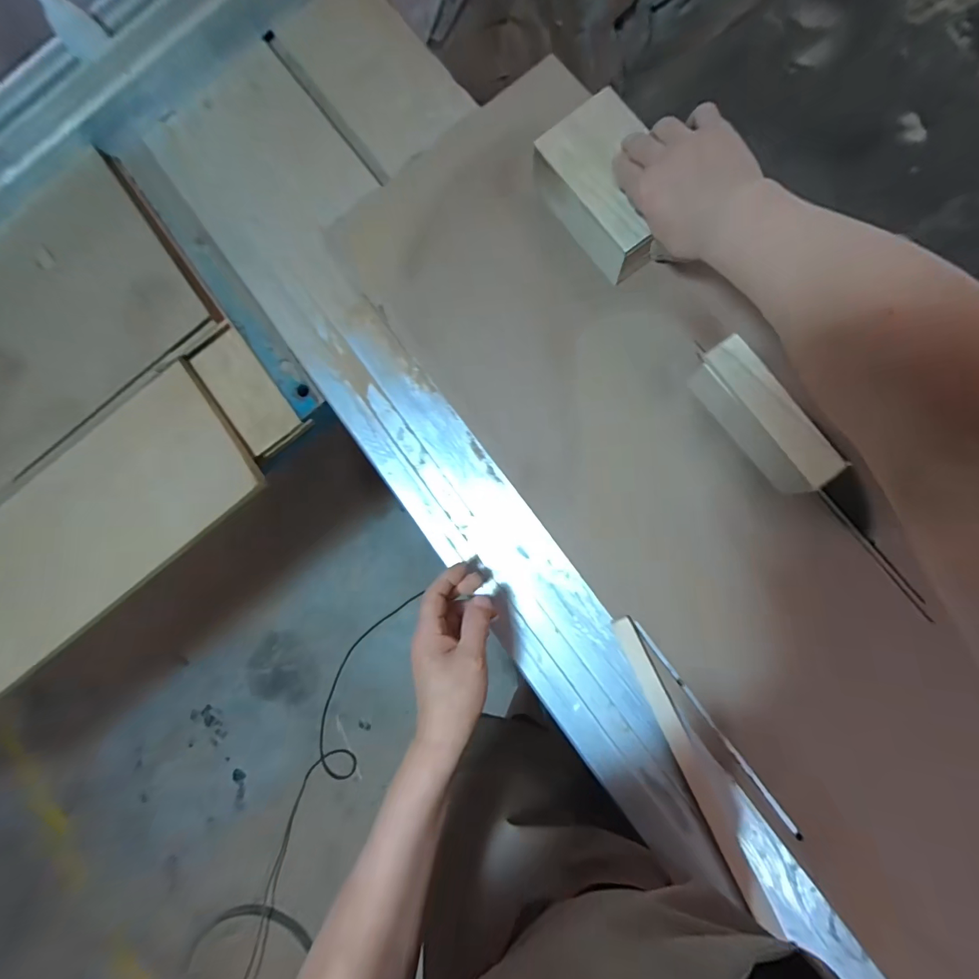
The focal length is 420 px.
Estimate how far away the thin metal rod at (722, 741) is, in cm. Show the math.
Edge pixels: (634, 625), (802, 841)
True span ≈ 29.0 cm
Apparent span = √((802 - 634)² + (841 - 625)²) = 274 px
Depth = focal length · true span / apparent span = 420 · 29.0 / 274 = 44.5 cm
